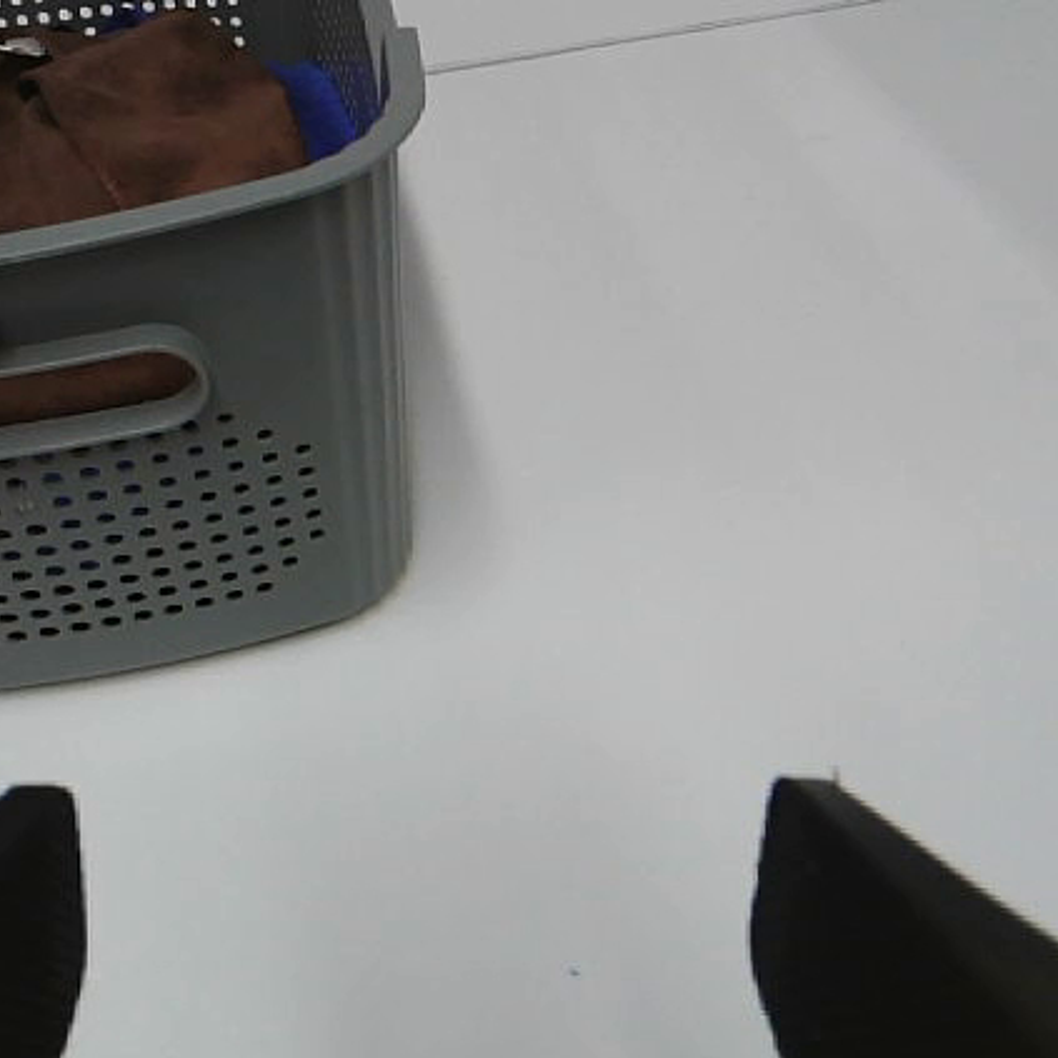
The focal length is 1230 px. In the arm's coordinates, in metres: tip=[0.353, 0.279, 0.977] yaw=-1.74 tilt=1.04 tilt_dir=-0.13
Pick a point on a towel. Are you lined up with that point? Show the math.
Towel: at (43, 136)
Spot straight below the gripper: below the image
Offset right in the image: about -0.142 m
Offset up in the image: about 0.352 m
Image right, in the arm's axes = (cos(yaw), sin(yaw)) = (cos(-1.74), sin(-1.74)) = (-0.168, -0.986)
Image up, in the arm's axes = (-sin(yaw), cos(yaw)) = (0.986, -0.168)
Move = offset right * image right + offset up * image up = -0.142 * (-0.168, -0.986) + 0.352 * (0.986, -0.168) = (0.371, 0.081) m
Target = tip + move = (0.353, 0.279) + (0.371, 0.081) = (0.724, 0.360) m
Distance to move = sqrt(0.371^2 + 0.081^2) = 0.380 m
Lined up (within 0.02 m)? 0.380 >= 0.02, so no
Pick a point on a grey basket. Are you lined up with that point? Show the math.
Grey basket: at (96, 511)
Spot straight below the gripper: below the image
Offset right in the image: about -0.102 m
Offset up in the image: about 0.187 m
Image right, in the arm's axes = (cos(yaw), sin(yaw)) = (cos(-1.74), sin(-1.74)) = (-0.168, -0.986)
Image up, in the arm's axes = (-sin(yaw), cos(yaw)) = (0.986, -0.168)
Move = offset right * image right + offset up * image up = -0.102 * (-0.168, -0.986) + 0.187 * (0.986, -0.168) = (0.202, 0.069) m
Target = tip + move = (0.353, 0.279) + (0.202, 0.069) = (0.555, 0.348) m
Distance to move = sqrt(0.202^2 + 0.069^2) = 0.213 m
Lined up (within 0.02 m)? 0.213 >= 0.02, so no
